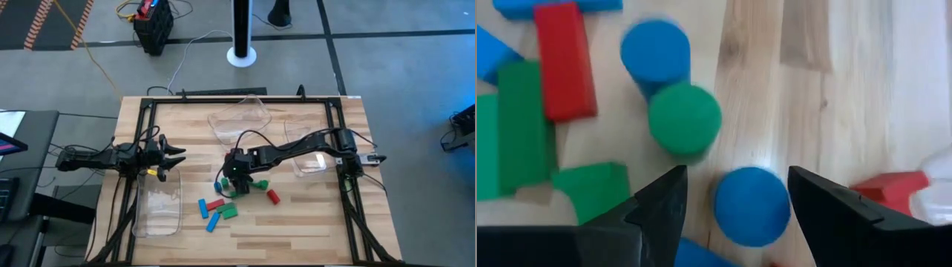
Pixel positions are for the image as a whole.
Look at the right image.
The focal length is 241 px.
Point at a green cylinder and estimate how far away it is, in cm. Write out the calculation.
Location: (686, 119)
Endpoints: (651, 97), (713, 138)
Size in pixels = √((713 − 651)² + (138 − 97)²) = 74 px
Real size ≈ 3.1 cm
Depth = focal length × real size / size in pixels = 241 × 3.1 / 74 = 10.1 cm
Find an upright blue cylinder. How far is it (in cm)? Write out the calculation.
Location: (753, 206)
Endpoints: (752, 167), (752, 247)
Size in pixels = 247 − 167 = 80 px
Real size ≈ 3.0 cm
Depth = focal length × real size / size in pixels = 241 × 3.0 / 80 = 9.0 cm
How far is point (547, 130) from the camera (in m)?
0.140
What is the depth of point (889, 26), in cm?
18.3
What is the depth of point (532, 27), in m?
0.162
